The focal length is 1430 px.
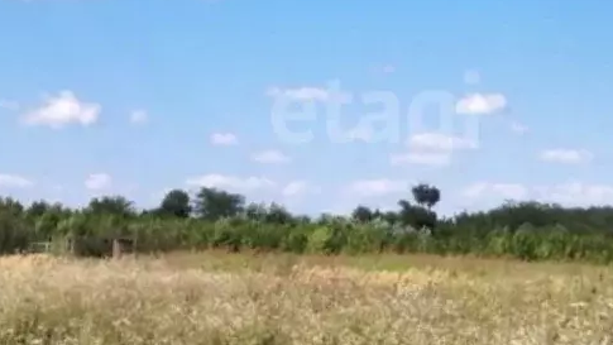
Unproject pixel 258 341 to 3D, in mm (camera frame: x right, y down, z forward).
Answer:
(-468, 1660, 14138)

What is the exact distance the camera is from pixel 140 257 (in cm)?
4967

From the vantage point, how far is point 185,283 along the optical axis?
2323 cm

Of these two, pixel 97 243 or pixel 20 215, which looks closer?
pixel 97 243

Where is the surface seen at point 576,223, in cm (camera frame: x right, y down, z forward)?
(1295, 243, 6803)

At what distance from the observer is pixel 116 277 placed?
2429 cm

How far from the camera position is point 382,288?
24200 mm

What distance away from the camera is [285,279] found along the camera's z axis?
84.2 feet

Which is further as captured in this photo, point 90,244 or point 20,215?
point 20,215

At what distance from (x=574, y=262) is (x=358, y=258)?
8590 millimetres

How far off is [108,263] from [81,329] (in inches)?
749

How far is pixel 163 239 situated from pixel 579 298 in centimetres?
4915

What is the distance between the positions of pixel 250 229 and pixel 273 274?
36.9 meters

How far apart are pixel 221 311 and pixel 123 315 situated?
170 centimetres

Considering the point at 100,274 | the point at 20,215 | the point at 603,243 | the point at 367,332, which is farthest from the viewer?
the point at 20,215

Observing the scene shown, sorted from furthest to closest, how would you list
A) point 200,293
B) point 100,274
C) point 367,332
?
point 100,274, point 200,293, point 367,332

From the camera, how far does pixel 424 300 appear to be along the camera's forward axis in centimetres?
1838

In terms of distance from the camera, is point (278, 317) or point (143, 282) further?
point (143, 282)

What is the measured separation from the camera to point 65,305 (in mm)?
18898

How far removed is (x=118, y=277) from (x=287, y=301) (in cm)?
643

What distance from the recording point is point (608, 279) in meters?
18.8

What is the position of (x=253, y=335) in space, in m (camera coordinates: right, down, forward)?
(-0.53, 1.64, 14.47)

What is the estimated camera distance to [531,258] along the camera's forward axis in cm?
5627
